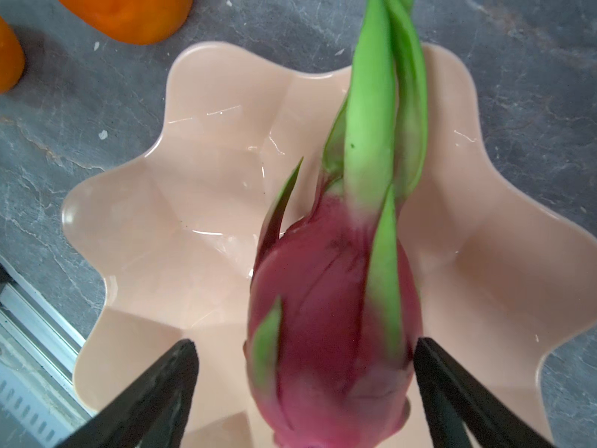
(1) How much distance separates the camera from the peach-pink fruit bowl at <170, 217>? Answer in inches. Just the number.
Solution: 6.2
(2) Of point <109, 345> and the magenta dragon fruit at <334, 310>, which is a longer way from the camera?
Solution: point <109, 345>
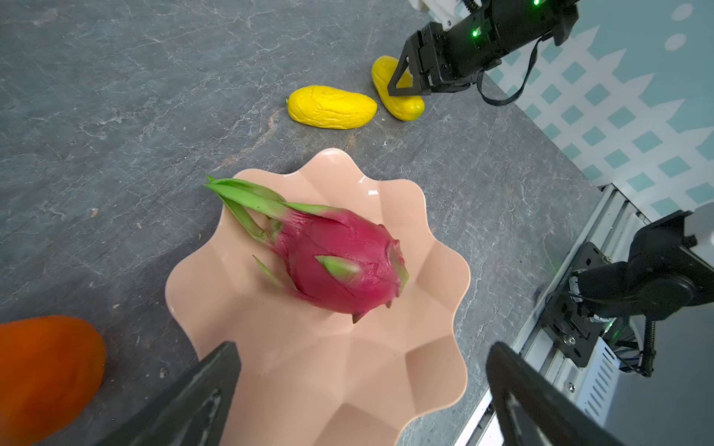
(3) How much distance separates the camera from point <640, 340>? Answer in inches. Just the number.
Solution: 14.4
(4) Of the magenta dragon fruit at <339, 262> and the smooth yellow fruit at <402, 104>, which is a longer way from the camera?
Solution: smooth yellow fruit
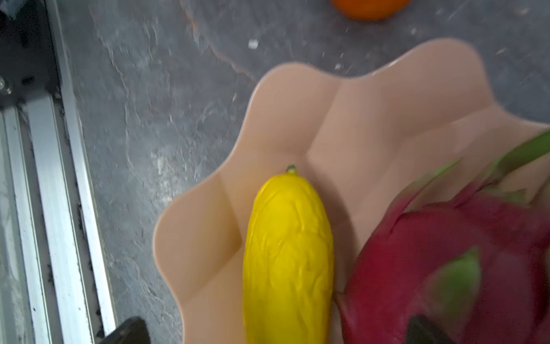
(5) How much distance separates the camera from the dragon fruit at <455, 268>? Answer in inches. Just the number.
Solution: 4.4
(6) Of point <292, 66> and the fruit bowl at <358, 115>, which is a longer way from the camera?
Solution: fruit bowl at <358, 115>
